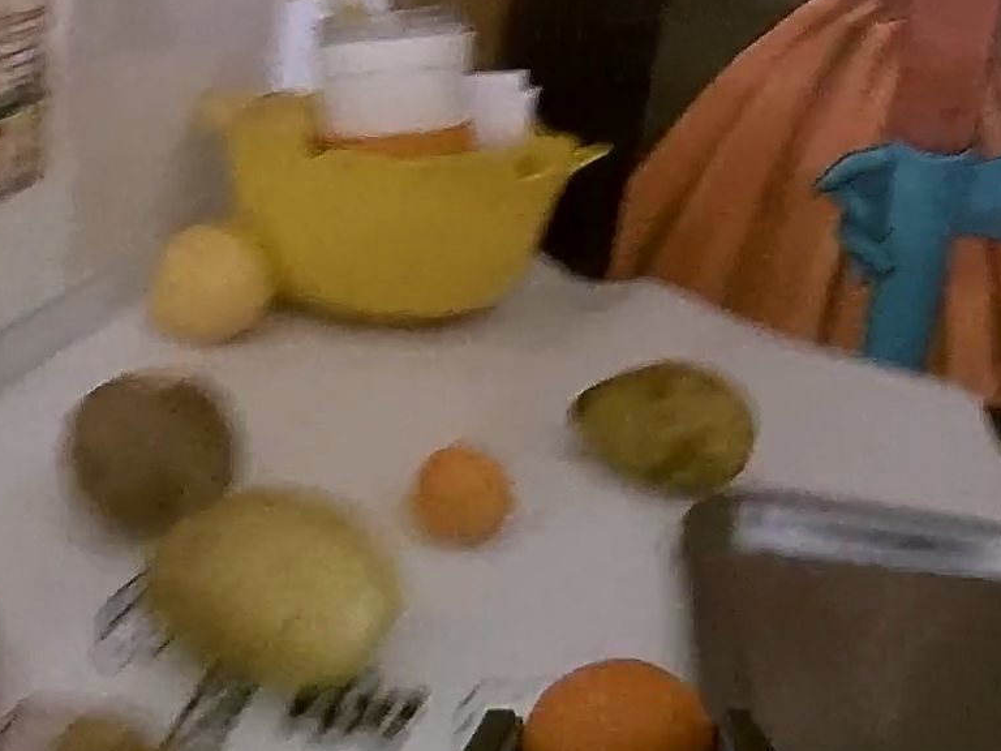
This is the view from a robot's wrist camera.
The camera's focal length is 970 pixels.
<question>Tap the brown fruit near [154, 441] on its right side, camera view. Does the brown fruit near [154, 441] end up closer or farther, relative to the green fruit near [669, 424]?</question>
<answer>farther</answer>
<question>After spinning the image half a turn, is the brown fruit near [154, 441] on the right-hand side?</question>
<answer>yes</answer>
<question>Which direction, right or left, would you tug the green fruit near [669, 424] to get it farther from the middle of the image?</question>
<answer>right</answer>
